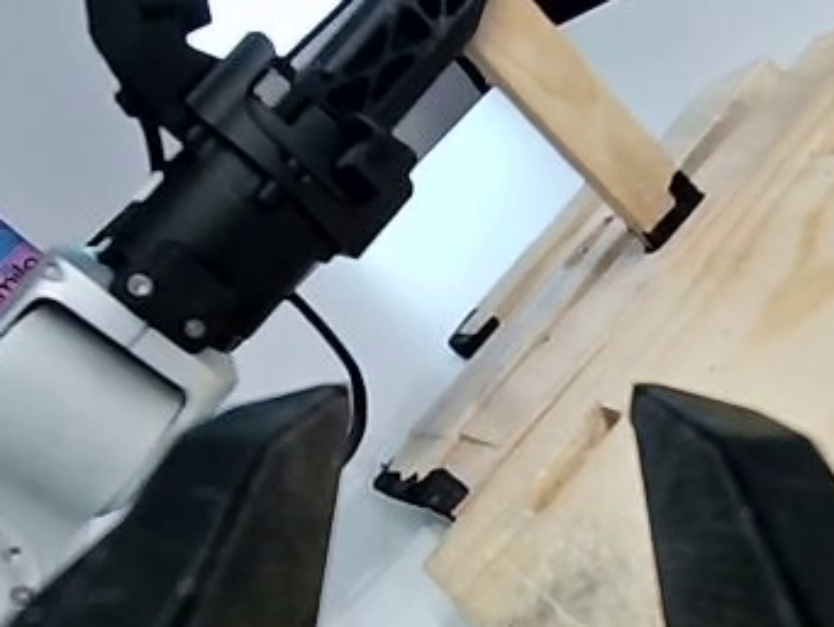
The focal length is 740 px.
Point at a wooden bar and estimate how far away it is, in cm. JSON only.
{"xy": [566, 91], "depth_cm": 24.4}
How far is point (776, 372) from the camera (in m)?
0.17
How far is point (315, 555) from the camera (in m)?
0.09
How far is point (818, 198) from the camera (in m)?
0.21
